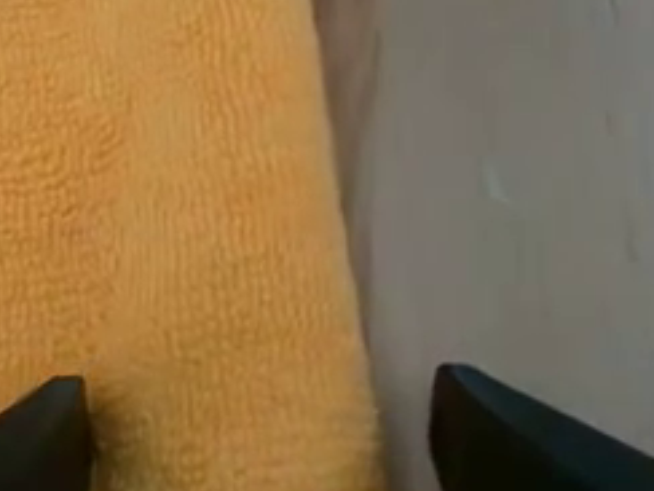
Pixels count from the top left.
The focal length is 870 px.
### Which is at less depth: the surface at (199, 178) or the surface at (22, 433)?
1. the surface at (199, 178)
2. the surface at (22, 433)
2.

### Tell me the distance from the viewpoint to the surface at (628, 229).
1. 5.9cm
2. 12.3cm
3. 2.8cm
2.

### Estimate the distance from the camera to the surface at (320, 379).
1. 7.3cm
2. 11.3cm
3. 4.8cm
2.

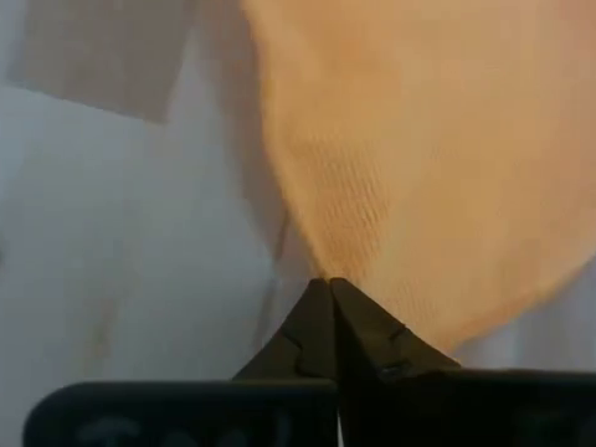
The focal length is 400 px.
### Which is at less depth: the surface at (114, 263) or the surface at (502, 143)?
1. the surface at (502, 143)
2. the surface at (114, 263)
2.

### Tell me the distance from the viewpoint to the surface at (80, 137).
1. 5.6cm
2. 11.7cm
2.

### Estimate the distance from the camera to the surface at (340, 40).
1. 13.8cm
2. 9.6cm
3. 19.8cm
1.

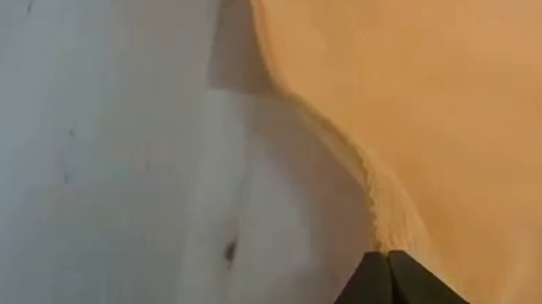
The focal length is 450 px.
### Which is at less depth: the surface at (404, 276) or the surface at (277, 23)?
1. the surface at (404, 276)
2. the surface at (277, 23)
1.

### Tell me the distance from the viewpoint to the surface at (46, 301).
1. 18.3cm
2. 12.1cm
2.

### Estimate the distance from the camera to the surface at (315, 34).
1. 8.4cm
2. 14.9cm
2.

